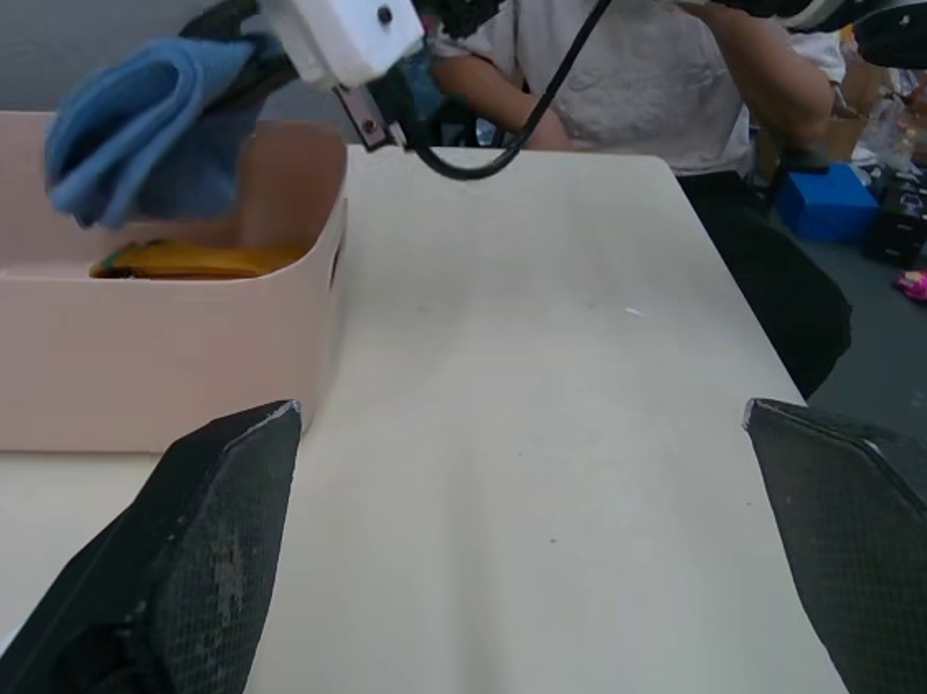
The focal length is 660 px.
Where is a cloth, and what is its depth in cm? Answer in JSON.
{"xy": [134, 150], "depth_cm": 23.7}
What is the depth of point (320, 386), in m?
0.32
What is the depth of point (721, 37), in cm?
83.7
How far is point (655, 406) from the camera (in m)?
0.33
